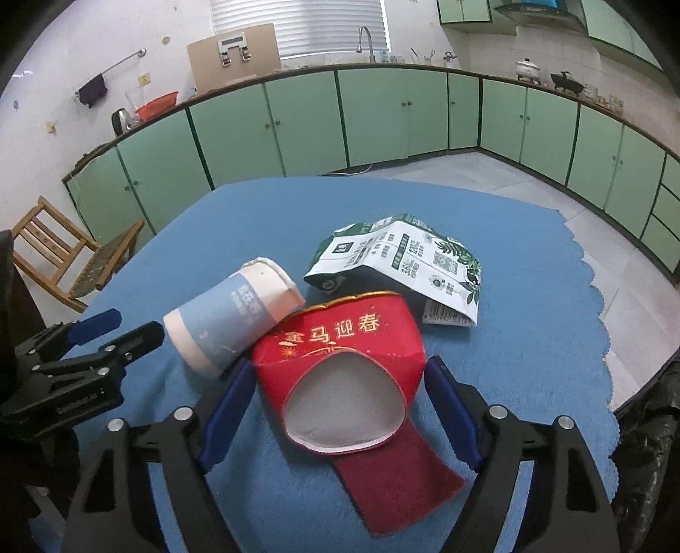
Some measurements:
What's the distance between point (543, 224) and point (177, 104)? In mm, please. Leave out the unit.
1665
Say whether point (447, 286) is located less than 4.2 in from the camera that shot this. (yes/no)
no
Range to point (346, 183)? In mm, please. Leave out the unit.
337
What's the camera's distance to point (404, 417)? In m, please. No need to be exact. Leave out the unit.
0.11
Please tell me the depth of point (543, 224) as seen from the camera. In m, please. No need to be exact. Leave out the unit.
0.22
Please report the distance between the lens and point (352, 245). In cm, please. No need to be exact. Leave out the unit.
19
